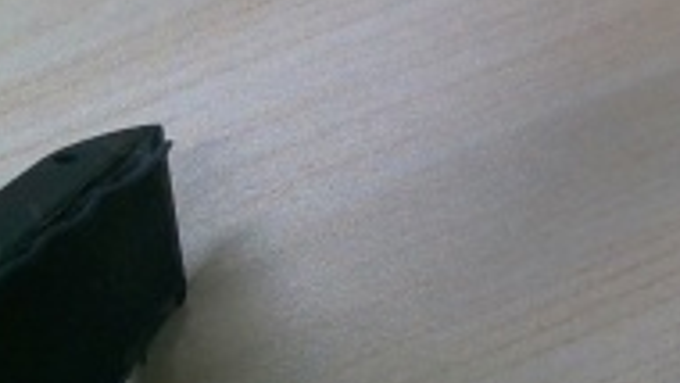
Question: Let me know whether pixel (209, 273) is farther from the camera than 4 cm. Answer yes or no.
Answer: Yes.

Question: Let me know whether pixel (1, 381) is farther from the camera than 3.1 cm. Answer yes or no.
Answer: Yes.

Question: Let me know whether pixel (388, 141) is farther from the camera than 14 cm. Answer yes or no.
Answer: No.

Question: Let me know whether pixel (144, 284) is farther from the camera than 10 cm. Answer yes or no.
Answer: No.

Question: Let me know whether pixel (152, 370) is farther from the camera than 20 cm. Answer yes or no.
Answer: No.

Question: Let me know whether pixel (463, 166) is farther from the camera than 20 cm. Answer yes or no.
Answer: No.

